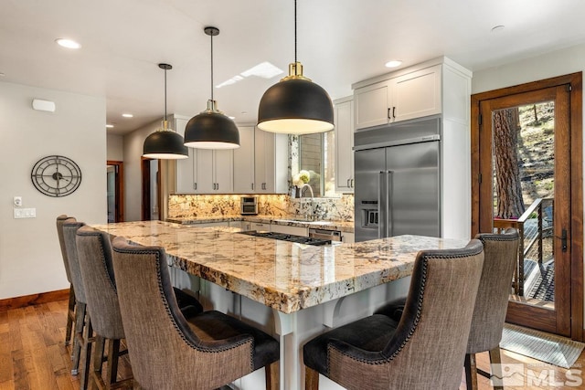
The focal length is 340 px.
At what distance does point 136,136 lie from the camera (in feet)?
21.9

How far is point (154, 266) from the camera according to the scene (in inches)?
43.4

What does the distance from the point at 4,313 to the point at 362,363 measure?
4451 millimetres

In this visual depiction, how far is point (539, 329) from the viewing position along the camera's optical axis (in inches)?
123

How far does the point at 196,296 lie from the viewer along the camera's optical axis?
2051mm

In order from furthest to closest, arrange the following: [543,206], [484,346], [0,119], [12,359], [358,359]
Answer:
1. [0,119]
2. [543,206]
3. [12,359]
4. [484,346]
5. [358,359]

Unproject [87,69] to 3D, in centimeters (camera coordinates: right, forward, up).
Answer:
(-215, 352, 131)

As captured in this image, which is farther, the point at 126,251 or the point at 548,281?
the point at 548,281

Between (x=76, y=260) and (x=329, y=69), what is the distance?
2.83 metres

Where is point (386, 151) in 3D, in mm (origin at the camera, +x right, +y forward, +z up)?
(1018, 3641, 477)

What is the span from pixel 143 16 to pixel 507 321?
423 centimetres

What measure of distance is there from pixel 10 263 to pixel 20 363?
1864 mm

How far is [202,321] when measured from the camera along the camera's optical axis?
1.51 m

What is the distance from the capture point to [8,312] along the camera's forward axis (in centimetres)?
381

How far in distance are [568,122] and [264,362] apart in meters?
3.31

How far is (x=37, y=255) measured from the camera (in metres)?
4.13

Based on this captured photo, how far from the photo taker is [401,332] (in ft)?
3.41

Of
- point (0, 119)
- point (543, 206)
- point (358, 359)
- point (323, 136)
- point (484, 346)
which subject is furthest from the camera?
point (323, 136)

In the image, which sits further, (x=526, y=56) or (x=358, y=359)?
(x=526, y=56)

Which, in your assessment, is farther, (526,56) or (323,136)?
(323,136)

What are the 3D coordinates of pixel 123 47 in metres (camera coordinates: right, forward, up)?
(-1.49, 2.97, 1.30)

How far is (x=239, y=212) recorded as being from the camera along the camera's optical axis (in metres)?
6.50

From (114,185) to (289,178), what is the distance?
420cm
